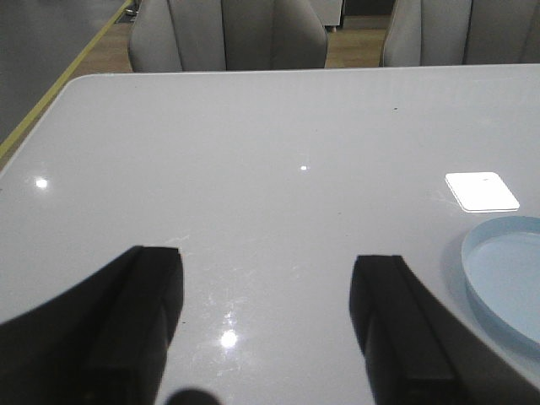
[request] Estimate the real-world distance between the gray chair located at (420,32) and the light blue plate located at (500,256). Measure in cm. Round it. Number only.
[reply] 69
